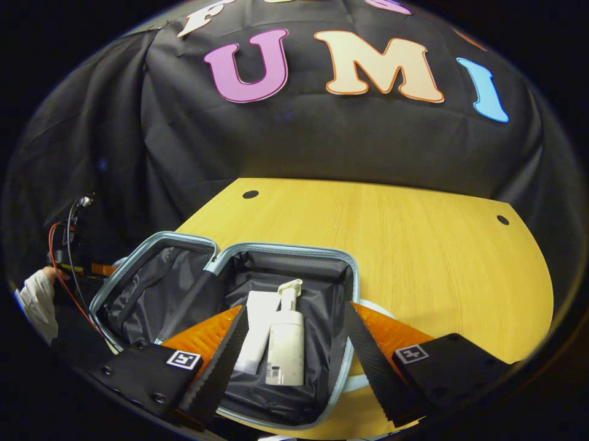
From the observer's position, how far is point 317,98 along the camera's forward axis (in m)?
0.480

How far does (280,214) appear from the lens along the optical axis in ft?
1.761

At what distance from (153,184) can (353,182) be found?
0.859m

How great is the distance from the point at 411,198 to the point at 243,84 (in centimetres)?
69.4

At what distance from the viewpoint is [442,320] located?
22.3 centimetres

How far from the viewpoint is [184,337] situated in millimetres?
83

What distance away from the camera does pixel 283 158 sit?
65.4 cm

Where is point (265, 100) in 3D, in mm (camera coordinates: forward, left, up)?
(513, 93, 440)

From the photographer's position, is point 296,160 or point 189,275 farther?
point 296,160

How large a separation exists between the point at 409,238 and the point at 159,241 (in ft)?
1.920

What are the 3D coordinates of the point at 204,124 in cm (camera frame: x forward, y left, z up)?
(60.5, 34.0, 41.6)

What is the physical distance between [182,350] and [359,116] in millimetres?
659

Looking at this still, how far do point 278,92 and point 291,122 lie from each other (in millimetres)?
124

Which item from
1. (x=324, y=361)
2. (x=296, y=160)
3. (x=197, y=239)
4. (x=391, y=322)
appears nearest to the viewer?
(x=391, y=322)

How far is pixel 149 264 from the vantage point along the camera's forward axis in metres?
0.338

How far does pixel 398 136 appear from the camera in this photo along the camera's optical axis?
0.498m

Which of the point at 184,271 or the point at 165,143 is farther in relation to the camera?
the point at 165,143

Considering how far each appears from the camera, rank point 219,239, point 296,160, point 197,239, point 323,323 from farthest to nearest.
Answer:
point 296,160
point 219,239
point 197,239
point 323,323

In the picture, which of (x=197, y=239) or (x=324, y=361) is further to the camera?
(x=197, y=239)

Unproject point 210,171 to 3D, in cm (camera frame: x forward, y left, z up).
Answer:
(75.4, 35.7, 23.6)

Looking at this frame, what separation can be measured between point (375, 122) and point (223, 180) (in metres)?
0.630

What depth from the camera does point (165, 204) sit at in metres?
0.794

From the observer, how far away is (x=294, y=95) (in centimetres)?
48.6
